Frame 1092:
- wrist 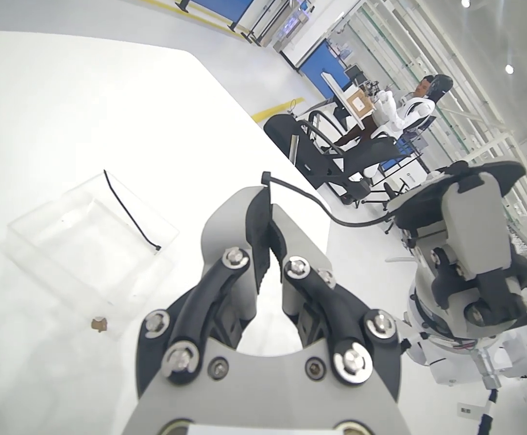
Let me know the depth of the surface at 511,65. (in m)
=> 3.51
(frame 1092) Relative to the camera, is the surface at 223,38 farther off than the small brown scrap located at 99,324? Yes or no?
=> Yes.
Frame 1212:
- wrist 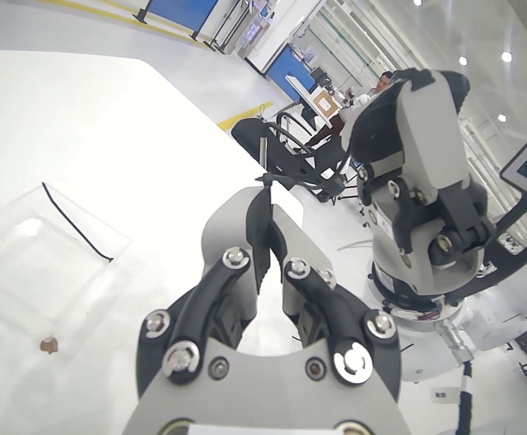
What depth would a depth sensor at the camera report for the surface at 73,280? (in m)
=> 0.21
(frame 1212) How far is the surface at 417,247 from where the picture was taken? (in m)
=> 0.12
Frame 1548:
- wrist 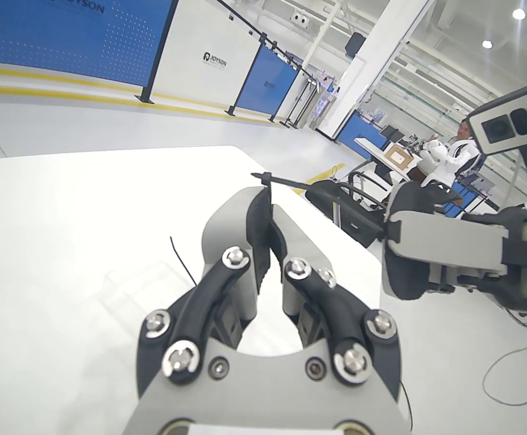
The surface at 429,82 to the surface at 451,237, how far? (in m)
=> 6.36
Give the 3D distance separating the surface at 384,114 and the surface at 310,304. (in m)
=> 6.16
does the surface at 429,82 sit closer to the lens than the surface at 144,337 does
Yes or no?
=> No.
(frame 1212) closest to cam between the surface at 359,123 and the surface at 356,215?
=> surface at 359,123
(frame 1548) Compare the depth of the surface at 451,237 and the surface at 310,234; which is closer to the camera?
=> surface at 451,237
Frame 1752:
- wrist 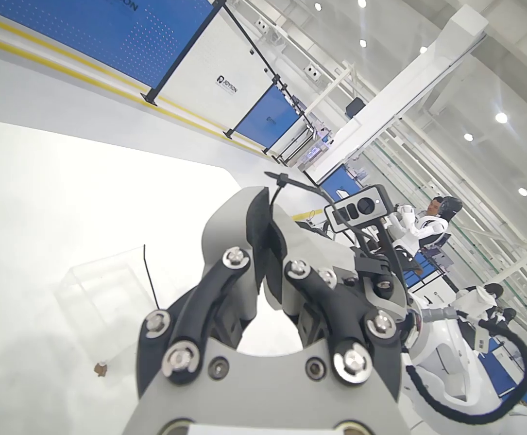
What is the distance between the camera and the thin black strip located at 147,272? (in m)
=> 0.33
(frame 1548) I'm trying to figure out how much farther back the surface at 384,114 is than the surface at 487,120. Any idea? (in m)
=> 4.91
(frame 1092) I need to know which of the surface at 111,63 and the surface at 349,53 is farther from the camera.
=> surface at 349,53
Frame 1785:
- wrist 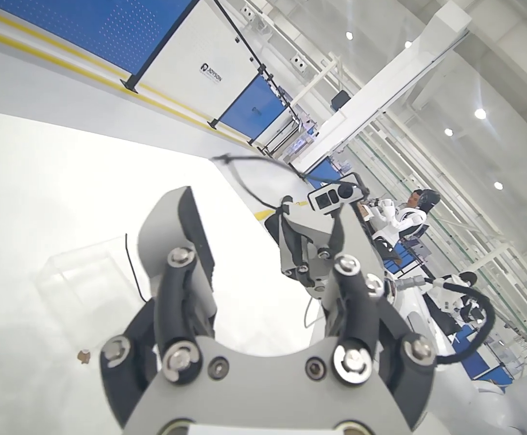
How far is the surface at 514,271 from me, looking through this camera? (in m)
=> 4.47
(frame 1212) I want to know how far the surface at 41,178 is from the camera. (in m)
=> 0.24
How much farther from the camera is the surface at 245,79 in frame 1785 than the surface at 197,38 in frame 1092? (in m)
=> 0.57
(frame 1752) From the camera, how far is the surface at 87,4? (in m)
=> 1.38
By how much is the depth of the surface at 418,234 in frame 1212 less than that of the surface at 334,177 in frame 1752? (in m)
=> 5.41
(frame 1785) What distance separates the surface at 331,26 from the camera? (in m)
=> 4.72
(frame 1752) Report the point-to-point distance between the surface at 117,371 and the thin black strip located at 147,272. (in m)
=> 0.12
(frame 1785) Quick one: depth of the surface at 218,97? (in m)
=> 3.04
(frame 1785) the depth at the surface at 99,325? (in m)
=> 0.25
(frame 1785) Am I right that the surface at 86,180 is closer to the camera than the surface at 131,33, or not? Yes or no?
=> Yes.
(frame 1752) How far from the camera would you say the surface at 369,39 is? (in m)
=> 4.40
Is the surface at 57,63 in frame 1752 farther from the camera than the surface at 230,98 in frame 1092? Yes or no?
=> Yes.
